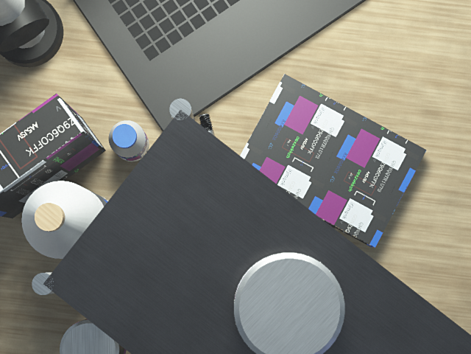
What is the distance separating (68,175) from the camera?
1435mm

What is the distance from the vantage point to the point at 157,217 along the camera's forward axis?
33.85 inches

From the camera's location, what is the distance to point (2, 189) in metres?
1.24

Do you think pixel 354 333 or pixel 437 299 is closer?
pixel 354 333

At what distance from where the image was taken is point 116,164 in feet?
4.79

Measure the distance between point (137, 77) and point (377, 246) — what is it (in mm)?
396

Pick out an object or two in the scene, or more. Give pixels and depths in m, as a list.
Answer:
- book (333, 159): 1.427 m
- bottle (129, 141): 1.359 m

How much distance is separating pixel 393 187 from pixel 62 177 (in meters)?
0.44

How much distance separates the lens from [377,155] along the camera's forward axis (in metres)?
1.43

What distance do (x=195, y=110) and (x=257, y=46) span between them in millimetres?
121

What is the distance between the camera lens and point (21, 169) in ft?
4.07

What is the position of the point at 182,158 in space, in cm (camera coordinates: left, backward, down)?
(4.3, -86.4, -1.4)

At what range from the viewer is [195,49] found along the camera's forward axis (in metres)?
1.46

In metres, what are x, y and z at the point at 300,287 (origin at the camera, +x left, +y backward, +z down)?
(-0.050, -0.821, 0.084)

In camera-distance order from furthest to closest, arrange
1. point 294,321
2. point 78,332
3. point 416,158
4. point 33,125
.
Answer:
1. point 416,158
2. point 78,332
3. point 33,125
4. point 294,321

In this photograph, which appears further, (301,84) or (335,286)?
(301,84)

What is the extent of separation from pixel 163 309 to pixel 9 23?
22.35 inches

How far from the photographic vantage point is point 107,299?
0.85m
